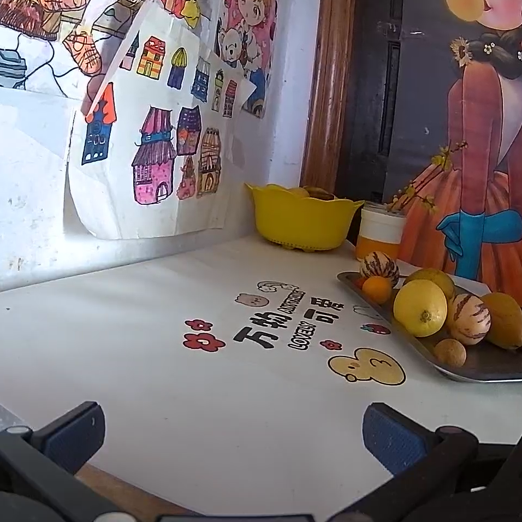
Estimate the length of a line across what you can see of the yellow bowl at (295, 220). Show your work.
Actual size ≈ 16.5 cm
Edge pixels: (255, 210), (348, 229)
Size in pixels = √((348 - 255)² + (229 - 210)²) = 95 px
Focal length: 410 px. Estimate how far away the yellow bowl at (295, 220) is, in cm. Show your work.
Distance = focal length × actual size / size in pixels = 410 × 16.5 / 95 = 71.2 cm
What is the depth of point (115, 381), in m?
0.219
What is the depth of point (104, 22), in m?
0.289
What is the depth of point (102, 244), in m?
0.391
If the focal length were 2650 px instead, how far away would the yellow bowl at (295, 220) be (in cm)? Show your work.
Distance = focal length × actual size / size in pixels = 2650 × 16.5 / 95 = 460.3 cm
